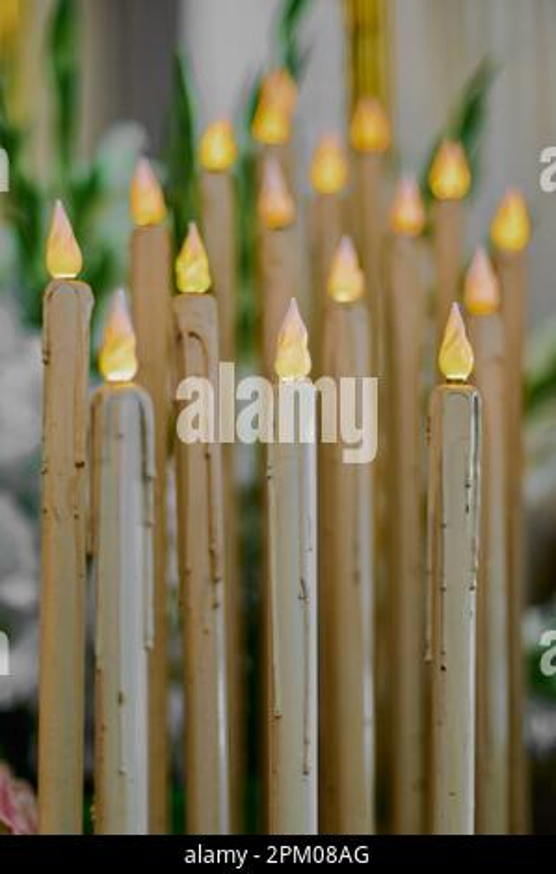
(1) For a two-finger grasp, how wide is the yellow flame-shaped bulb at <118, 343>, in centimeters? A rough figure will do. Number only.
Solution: 1
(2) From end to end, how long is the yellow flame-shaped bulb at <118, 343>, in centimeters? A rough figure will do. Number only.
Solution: 3
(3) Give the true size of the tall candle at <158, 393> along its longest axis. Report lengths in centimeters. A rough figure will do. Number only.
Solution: 27
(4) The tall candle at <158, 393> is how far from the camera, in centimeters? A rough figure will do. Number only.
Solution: 75
